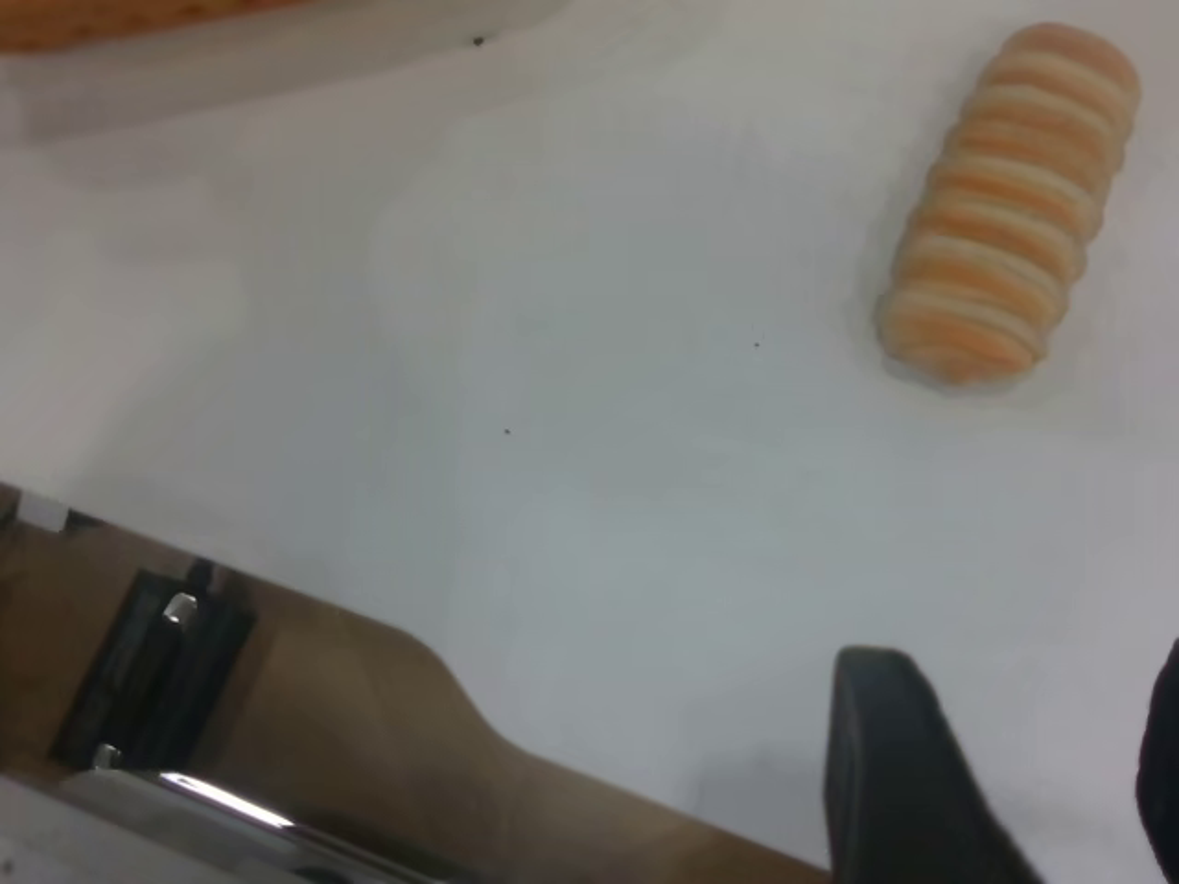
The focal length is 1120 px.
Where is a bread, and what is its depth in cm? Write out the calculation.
Position in the image: (1003, 205)
Edges: (929, 172), (1091, 240)
Size in pixels = sqrt((1091 - 929)**2 + (240 - 172)**2) = 176 px
Physical size ~ 6.2 cm
Depth = focal length * physical size / size in pixels = 1120 * 6.2 / 176 = 39.5 cm
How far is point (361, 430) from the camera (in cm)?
43.4
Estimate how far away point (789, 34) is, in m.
0.463
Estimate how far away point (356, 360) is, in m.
0.441
